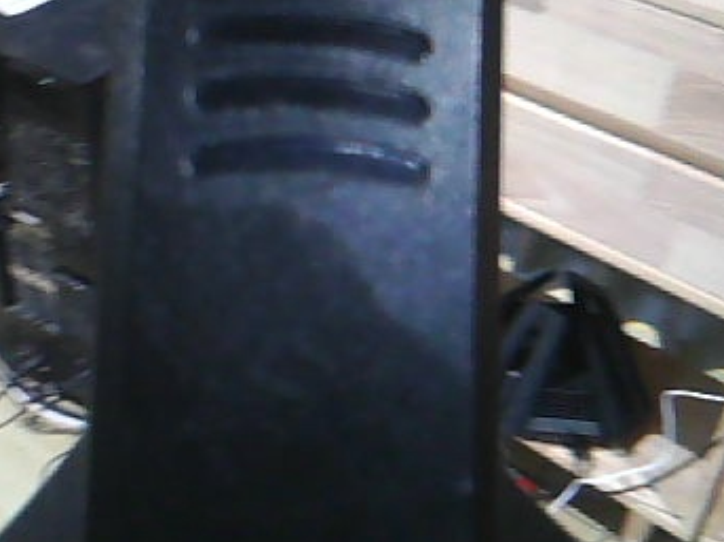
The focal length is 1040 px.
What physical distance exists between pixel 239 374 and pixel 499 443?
22mm

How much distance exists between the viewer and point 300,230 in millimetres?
88

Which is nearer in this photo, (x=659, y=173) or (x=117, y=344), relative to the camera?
(x=117, y=344)

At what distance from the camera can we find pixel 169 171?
3.47 inches

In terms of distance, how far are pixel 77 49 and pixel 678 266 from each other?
766mm

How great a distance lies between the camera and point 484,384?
0.088 metres

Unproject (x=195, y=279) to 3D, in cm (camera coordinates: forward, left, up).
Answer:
(8.6, 1.4, -0.1)

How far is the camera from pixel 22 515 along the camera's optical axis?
0.089 metres

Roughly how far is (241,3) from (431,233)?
28 millimetres

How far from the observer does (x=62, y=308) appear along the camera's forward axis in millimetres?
1491

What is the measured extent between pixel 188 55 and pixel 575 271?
5.400ft

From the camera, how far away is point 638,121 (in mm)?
1155

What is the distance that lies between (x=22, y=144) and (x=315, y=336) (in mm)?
1324

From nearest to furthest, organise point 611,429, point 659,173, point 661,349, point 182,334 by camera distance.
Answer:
point 182,334
point 659,173
point 611,429
point 661,349

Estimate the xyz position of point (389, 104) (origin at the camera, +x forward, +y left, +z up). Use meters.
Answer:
(0.092, -0.002, 0.015)

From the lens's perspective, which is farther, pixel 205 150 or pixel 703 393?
pixel 703 393

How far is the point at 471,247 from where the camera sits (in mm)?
90

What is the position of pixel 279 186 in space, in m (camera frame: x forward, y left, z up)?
(0.088, 0.007, 0.007)

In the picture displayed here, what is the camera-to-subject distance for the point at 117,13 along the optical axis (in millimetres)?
95

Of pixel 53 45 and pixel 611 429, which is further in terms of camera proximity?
pixel 611 429

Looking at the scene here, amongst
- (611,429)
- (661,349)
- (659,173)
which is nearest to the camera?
(659,173)

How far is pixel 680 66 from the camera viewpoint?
1.093m

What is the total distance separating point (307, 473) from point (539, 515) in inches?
0.96
